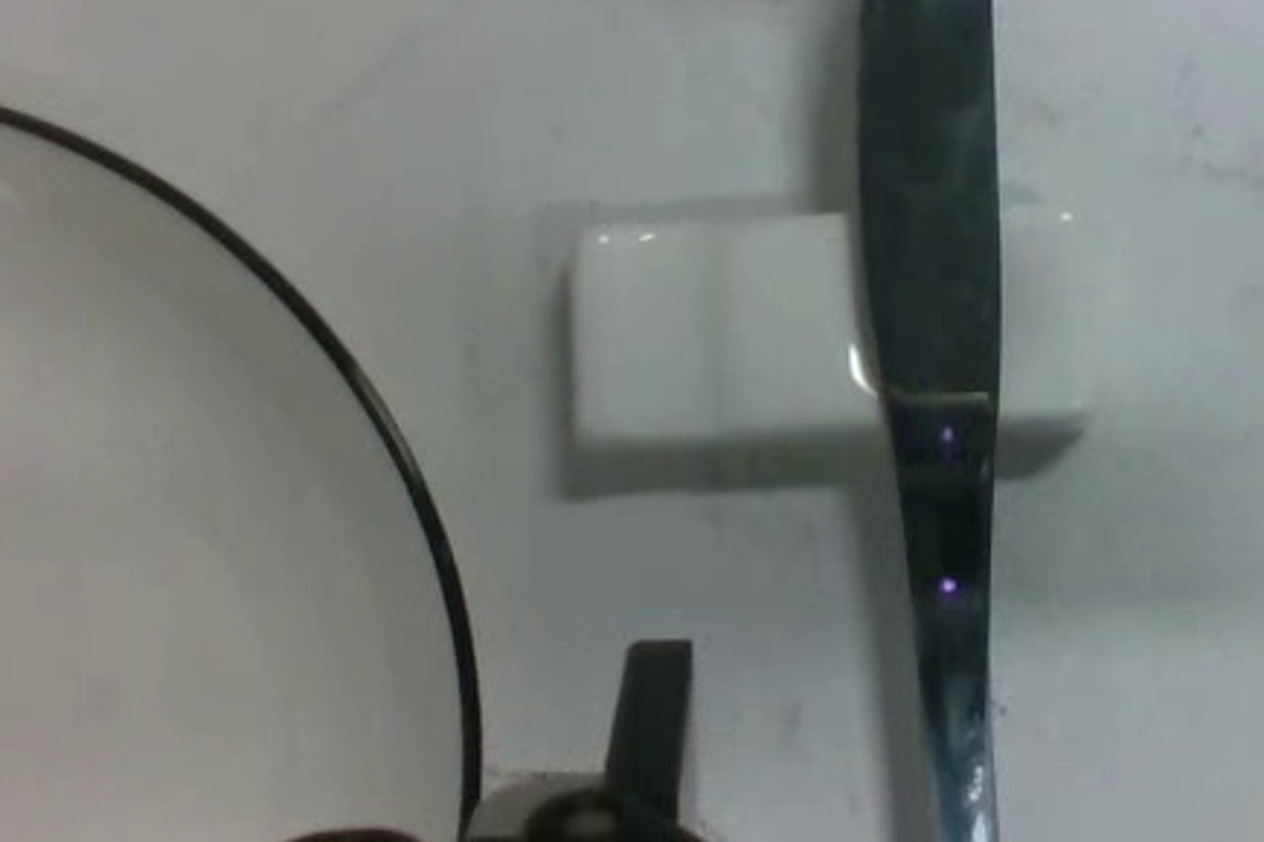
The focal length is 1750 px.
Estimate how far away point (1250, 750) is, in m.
0.24
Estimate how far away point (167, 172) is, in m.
0.26
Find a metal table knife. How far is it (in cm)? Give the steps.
Location: (925, 94)
Opposite edges: (876, 374), (998, 370)
Size in the image = √((998 - 876)² + (374 - 370)²) = 122 px
True size ≈ 1.6 cm
Depth = focal length · true size / size in the image = 1750 · 1.6 / 122 = 23.0 cm
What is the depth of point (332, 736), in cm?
24.1
